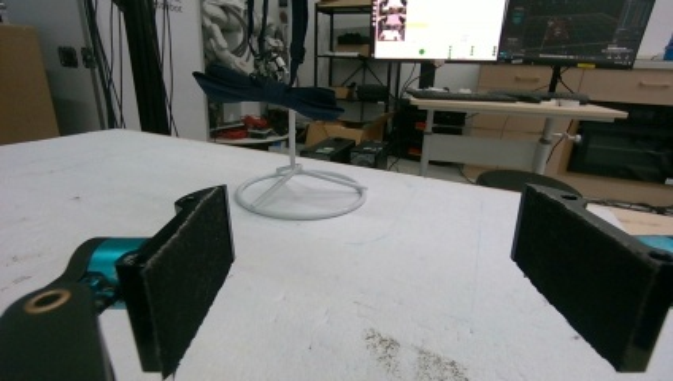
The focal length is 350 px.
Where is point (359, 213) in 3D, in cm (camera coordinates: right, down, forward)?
(2.2, 2.3, 33.0)

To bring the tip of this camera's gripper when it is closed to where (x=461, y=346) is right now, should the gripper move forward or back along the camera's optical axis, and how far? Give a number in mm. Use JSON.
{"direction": "forward", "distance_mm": 65}

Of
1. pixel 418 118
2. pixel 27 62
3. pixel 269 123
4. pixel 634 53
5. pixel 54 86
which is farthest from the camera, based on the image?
pixel 269 123

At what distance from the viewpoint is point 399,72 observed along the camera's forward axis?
9.988 ft

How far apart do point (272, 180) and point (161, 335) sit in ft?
1.172

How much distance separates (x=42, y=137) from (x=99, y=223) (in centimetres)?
200.8

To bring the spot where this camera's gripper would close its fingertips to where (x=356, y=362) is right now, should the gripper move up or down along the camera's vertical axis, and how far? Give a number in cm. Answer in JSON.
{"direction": "down", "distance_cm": 7.7}

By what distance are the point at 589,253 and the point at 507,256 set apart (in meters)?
0.208

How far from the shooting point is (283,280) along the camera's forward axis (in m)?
0.226

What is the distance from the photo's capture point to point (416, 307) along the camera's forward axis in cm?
20.5

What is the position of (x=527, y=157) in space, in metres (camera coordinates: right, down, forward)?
(0.993, -0.166, 1.781)

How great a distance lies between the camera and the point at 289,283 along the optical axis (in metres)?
0.223

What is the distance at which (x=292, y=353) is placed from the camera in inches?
6.68

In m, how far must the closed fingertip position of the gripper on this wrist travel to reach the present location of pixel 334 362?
0.093

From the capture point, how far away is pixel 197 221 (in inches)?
3.13

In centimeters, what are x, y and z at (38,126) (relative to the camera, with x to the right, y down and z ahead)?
(-150.8, -32.3, 173.6)

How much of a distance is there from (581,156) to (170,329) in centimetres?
255.8

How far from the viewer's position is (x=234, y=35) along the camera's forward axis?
9.193 ft

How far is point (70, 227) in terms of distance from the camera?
28.2 centimetres

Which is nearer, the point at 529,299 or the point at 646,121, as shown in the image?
the point at 529,299

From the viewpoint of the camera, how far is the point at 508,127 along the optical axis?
2.308 metres

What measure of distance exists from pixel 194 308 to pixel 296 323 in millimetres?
122

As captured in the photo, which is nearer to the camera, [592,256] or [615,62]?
[592,256]

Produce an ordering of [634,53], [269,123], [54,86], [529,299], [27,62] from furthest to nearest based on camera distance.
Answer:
[269,123] → [54,86] → [27,62] → [634,53] → [529,299]

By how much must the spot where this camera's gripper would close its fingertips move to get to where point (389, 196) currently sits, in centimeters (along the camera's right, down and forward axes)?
(4.9, 0.0, 26.2)

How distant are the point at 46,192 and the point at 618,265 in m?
0.452
